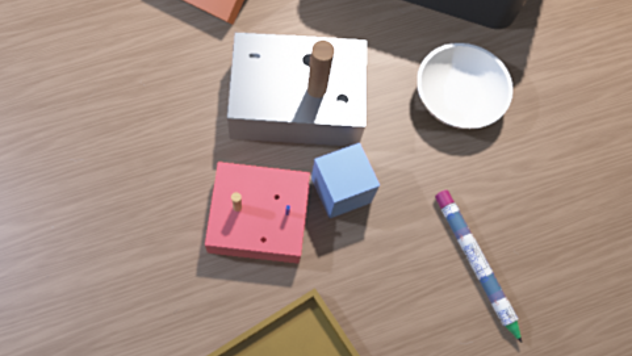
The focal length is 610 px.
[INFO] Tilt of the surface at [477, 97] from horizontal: 3°
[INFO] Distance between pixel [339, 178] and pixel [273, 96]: 9 centimetres
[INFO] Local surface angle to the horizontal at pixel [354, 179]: 0°
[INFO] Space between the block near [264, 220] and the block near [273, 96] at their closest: 3 centimetres
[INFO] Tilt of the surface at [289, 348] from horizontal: 0°
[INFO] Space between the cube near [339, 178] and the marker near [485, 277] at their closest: 5 centimetres
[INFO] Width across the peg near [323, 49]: 2 centimetres
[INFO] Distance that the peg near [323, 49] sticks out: 6 centimetres
